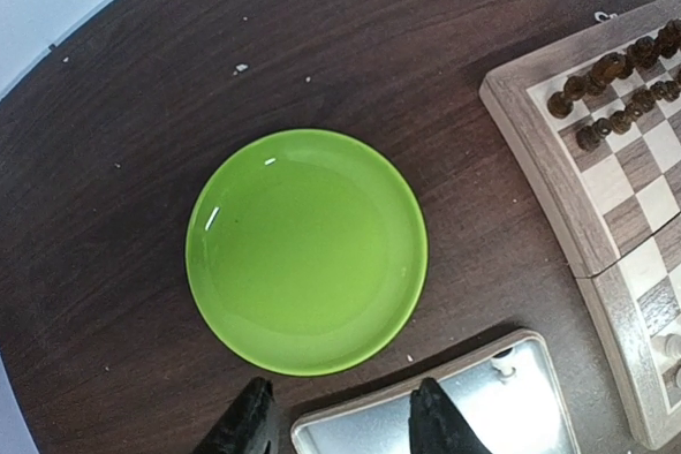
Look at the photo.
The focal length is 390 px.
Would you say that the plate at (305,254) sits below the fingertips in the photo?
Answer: No.
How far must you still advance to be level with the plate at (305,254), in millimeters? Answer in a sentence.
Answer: Moving straight along its axis, the tool tip reaches the level of the plate after 141 mm.
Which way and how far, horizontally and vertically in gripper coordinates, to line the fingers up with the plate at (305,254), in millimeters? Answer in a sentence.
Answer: To center the plate at (305,254) on the tool axis, the gripper moves 23 mm to the left and 46 mm down.
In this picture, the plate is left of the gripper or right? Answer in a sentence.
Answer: For alignment with the plate, the direction of travel is left.
